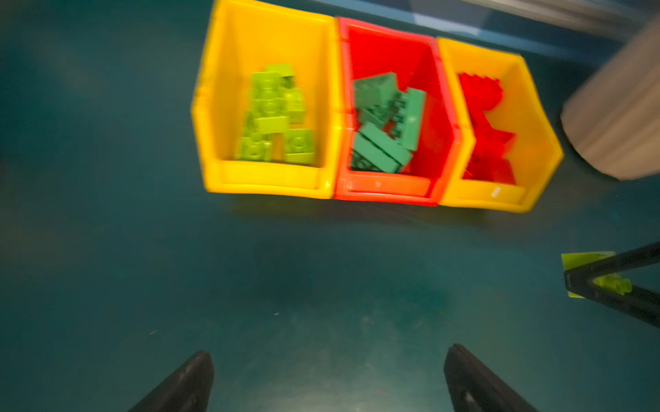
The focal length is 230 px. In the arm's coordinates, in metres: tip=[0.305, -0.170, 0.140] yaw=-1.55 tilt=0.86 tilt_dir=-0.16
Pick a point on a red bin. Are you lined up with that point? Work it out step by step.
Red bin: pixel (389, 185)
Spot straight below the gripper: (298, 324)
Offset right in the image ~ 0.086 m
Offset up in the image ~ 0.124 m
Image right, in the arm's axes = (cos(yaw), sin(yaw)) = (cos(-1.55), sin(-1.55)) = (0.021, -1.000)
Image up, in the arm's axes = (-sin(yaw), cos(yaw)) = (1.000, 0.021)
Move = offset right * image right + offset up * image up = 0.086 * (0.021, -1.000) + 0.124 * (1.000, 0.021) = (0.126, -0.083) m
New position = tip + move = (0.305, -0.170) + (0.126, -0.083) = (0.431, -0.253) m
Distance to move = sqrt(0.126**2 + (-0.083)**2) = 0.151 m
Lined up (within 0.02 m)? 0.151 >= 0.02, so no
